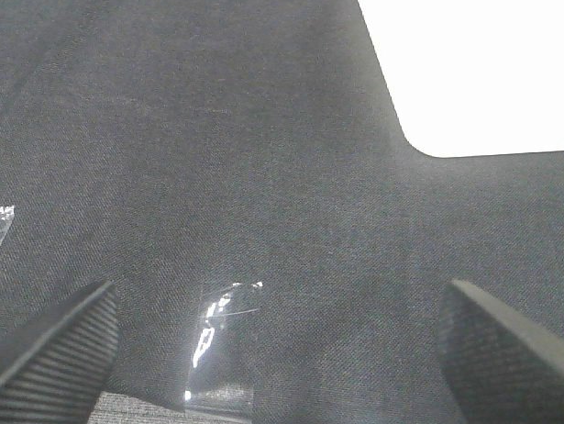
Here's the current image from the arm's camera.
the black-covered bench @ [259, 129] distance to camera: 43.1 centimetres
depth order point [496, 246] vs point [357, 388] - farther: point [496, 246]
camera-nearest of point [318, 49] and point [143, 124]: point [143, 124]
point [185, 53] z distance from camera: 48.0 centimetres
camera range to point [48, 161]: 40.0 centimetres
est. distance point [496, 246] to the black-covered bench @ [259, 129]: 22.8 centimetres
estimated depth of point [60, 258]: 35.5 centimetres
